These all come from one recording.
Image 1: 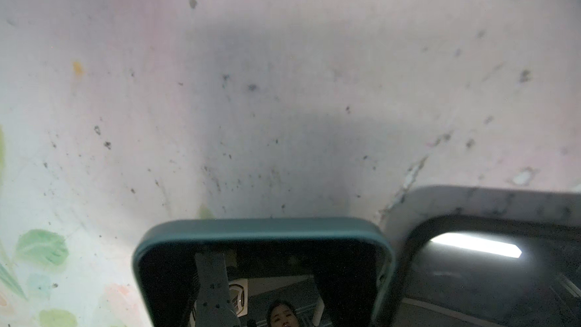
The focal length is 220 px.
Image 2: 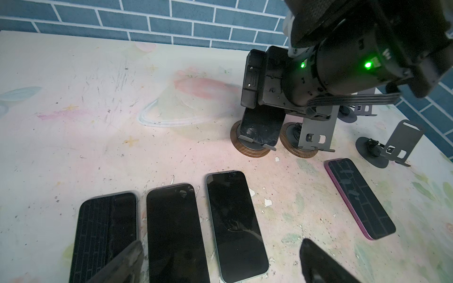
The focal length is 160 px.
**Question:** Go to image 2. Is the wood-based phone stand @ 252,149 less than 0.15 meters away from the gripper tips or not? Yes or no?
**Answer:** No.

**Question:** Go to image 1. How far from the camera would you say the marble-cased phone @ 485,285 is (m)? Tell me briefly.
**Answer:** Depth: 0.06 meters.

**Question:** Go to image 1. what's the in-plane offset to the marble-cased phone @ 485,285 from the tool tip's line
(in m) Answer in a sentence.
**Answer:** Move 0.07 meters to the right and 0.04 meters up.

